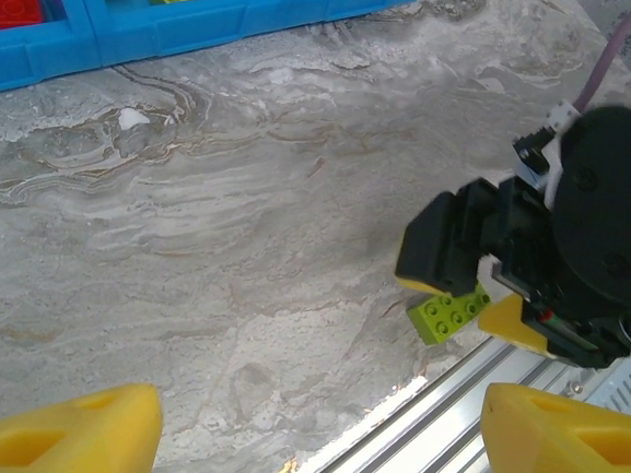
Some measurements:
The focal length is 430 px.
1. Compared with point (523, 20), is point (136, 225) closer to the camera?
Yes
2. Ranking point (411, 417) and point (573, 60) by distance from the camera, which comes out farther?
Point (573, 60)
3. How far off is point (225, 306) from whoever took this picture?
0.302m
